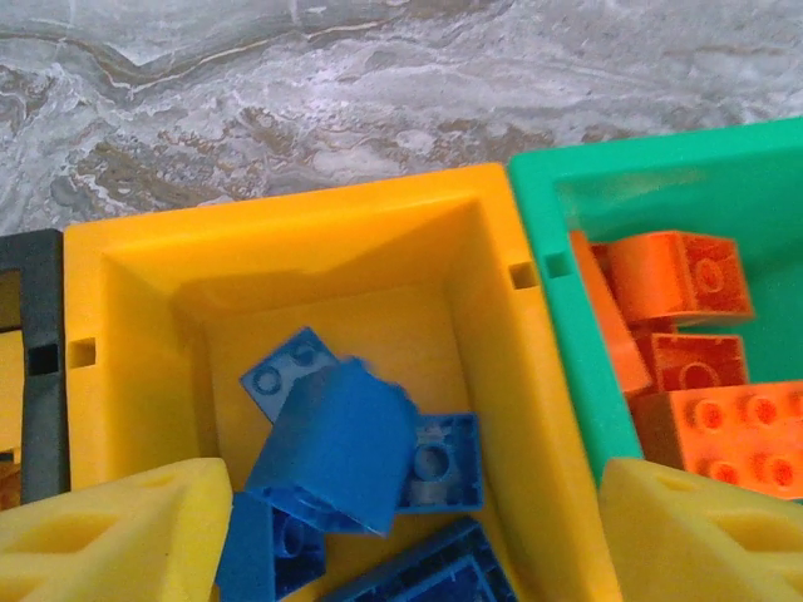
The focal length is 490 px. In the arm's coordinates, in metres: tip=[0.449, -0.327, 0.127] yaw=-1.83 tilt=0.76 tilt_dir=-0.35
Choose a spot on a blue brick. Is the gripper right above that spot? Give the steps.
Blue brick: pixel (336, 442)
Where the gripper would land: (398, 476)
Gap right in the image ~ -0.018 m
Gap up in the image ~ 0.010 m
Image right, in the arm's axes = (cos(yaw), sin(yaw)) = (cos(-1.83), sin(-1.83)) = (-0.256, -0.967)
Image up, in the arm's axes = (-sin(yaw), cos(yaw)) = (0.967, -0.256)
Move = gap right * image right + gap up * image up = -0.018 * (-0.256, -0.967) + 0.010 * (0.967, -0.256) = (0.014, 0.015) m
New position = tip + move = (0.449, -0.327) + (0.014, 0.015) = (0.463, -0.312) m
Distance to move = sqrt(0.014**2 + 0.015**2) = 0.021 m
Lined up (within 0.02 m)? 0.021 >= 0.02, so no
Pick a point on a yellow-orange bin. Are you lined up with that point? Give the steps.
Yellow-orange bin: pixel (491, 314)
Where the gripper would land: (398, 476)
Gap right in the image ~ 0.026 m
Gap up in the image ~ 0.046 m
Image right, in the arm's axes = (cos(yaw), sin(yaw)) = (cos(-1.83), sin(-1.83)) = (-0.256, -0.967)
Image up, in the arm's axes = (-sin(yaw), cos(yaw)) = (0.967, -0.256)
Move = gap right * image right + gap up * image up = 0.026 * (-0.256, -0.967) + 0.046 * (0.967, -0.256) = (0.038, -0.037) m
New position = tip + move = (0.449, -0.327) + (0.038, -0.037) = (0.487, -0.364) m
Distance to move = sqrt(0.038**2 + (-0.037)**2) = 0.053 m
Lined up (within 0.02 m)? 0.053 >= 0.02, so no
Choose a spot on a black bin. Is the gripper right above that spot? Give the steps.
Black bin: pixel (34, 363)
Where the gripper would land: (398, 476)
Gap right in the image ~ -0.090 m
Gap up in the image ~ 0.027 m
Image right, in the arm's axes = (cos(yaw), sin(yaw)) = (cos(-1.83), sin(-1.83)) = (-0.256, -0.967)
Image up, in the arm's axes = (-sin(yaw), cos(yaw)) = (0.967, -0.256)
Move = gap right * image right + gap up * image up = -0.090 * (-0.256, -0.967) + 0.027 * (0.967, -0.256) = (0.049, 0.080) m
New position = tip + move = (0.449, -0.327) + (0.049, 0.080) = (0.498, -0.247) m
Distance to move = sqrt(0.049**2 + 0.080**2) = 0.094 m
Lined up (within 0.02 m)? 0.094 >= 0.02, so no
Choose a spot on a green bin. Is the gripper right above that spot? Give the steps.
Green bin: pixel (579, 329)
Where the gripper would land: (398, 476)
Gap right in the image ~ 0.045 m
Gap up in the image ~ 0.038 m
Image right, in the arm's axes = (cos(yaw), sin(yaw)) = (cos(-1.83), sin(-1.83)) = (-0.256, -0.967)
Image up, in the arm's axes = (-sin(yaw), cos(yaw)) = (0.967, -0.256)
Move = gap right * image right + gap up * image up = 0.045 * (-0.256, -0.967) + 0.038 * (0.967, -0.256) = (0.025, -0.053) m
New position = tip + move = (0.449, -0.327) + (0.025, -0.053) = (0.474, -0.380) m
Distance to move = sqrt(0.025**2 + (-0.053)**2) = 0.059 m
Lined up (within 0.02 m)? 0.059 >= 0.02, so no
